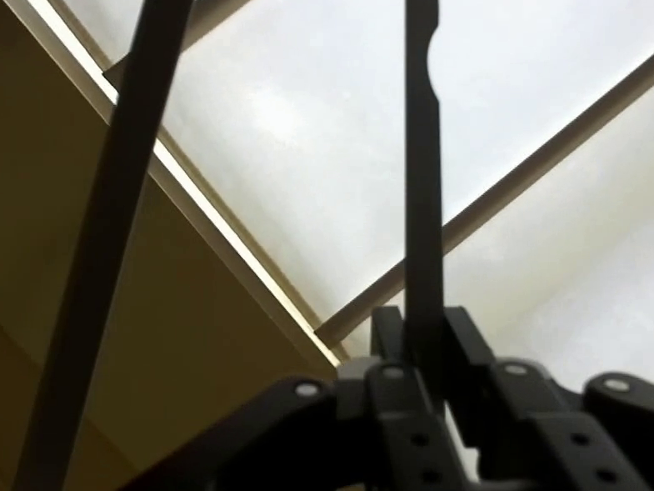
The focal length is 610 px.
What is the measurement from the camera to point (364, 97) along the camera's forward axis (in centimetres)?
44.4

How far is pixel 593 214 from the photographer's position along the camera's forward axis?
49.1 centimetres

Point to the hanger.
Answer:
(425, 175)

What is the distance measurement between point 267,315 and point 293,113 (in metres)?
0.145

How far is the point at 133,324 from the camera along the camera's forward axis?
41.8 centimetres

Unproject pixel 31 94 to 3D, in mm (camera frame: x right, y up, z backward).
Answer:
(-191, 97, -395)

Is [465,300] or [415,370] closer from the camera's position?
[415,370]

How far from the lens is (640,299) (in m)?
0.505

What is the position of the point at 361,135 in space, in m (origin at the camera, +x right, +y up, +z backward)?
(0.025, 0.079, -0.447)

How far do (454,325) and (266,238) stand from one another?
303 millimetres

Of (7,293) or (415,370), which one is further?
(7,293)

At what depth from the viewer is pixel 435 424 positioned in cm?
10.1

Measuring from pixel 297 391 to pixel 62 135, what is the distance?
345 mm

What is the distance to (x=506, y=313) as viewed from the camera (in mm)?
487

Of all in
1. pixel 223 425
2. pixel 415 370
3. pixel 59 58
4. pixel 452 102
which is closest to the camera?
pixel 223 425

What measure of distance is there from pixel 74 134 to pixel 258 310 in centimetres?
17.1

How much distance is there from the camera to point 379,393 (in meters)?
0.118

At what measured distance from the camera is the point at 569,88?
47.6 centimetres
